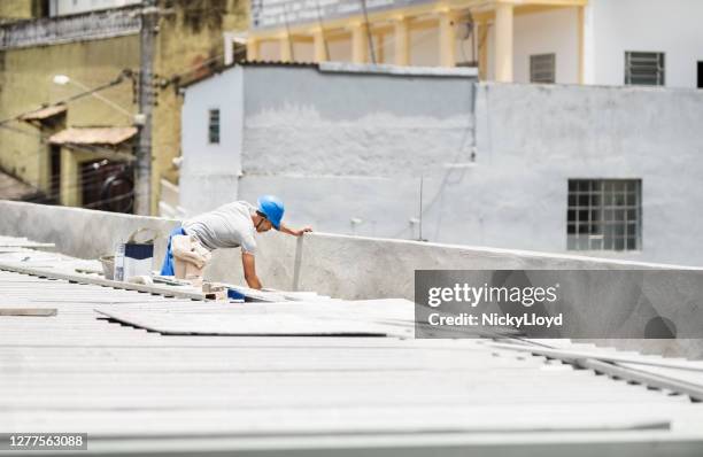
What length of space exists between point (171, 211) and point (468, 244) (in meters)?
10.1

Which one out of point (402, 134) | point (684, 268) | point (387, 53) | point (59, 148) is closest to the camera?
point (684, 268)

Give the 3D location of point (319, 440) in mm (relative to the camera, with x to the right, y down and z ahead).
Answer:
(-107, 720, 4590)

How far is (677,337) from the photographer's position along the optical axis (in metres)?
9.94

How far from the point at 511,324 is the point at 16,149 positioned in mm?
37637

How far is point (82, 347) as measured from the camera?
7426 mm

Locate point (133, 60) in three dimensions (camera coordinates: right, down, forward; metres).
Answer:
(-6.51, -5.03, 40.38)

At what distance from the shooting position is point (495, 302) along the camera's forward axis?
1138 cm

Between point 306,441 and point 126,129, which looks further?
point 126,129

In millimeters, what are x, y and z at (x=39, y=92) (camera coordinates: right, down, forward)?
(-10245, -4471, 44375)

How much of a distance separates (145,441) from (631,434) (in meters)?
1.72

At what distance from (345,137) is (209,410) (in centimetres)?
2256

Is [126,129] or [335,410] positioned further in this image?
[126,129]

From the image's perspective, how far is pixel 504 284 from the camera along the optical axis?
37.5 feet

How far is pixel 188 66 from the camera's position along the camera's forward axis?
38.8 meters

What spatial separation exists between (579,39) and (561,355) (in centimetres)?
2373

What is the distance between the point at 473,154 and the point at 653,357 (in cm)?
2067

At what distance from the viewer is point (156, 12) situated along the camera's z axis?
3400cm

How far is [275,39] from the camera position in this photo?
37.9 meters

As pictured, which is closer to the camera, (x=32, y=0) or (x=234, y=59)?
(x=234, y=59)

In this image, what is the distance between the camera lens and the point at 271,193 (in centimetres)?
2761

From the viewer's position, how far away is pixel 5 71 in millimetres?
46469

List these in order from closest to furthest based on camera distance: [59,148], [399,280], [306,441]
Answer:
[306,441] < [399,280] < [59,148]
